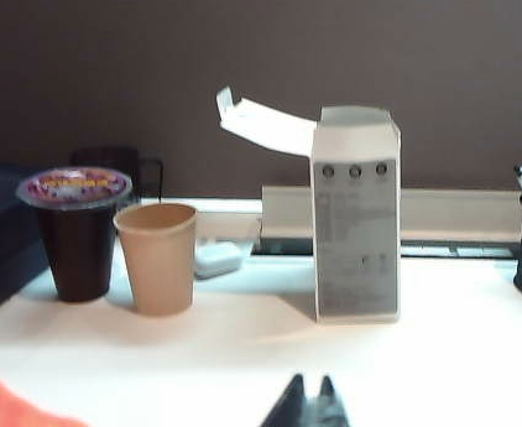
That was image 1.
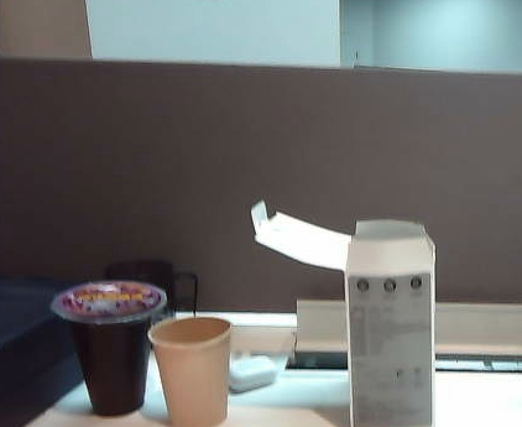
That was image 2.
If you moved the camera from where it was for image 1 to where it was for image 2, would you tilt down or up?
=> up
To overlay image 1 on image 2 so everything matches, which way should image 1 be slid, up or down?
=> down
